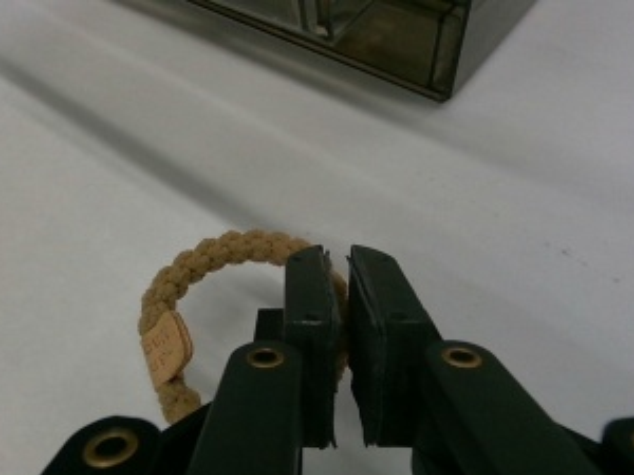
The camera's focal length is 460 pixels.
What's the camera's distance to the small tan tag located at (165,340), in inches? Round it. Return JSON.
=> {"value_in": 4}
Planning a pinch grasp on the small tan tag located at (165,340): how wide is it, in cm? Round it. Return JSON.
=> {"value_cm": 1}
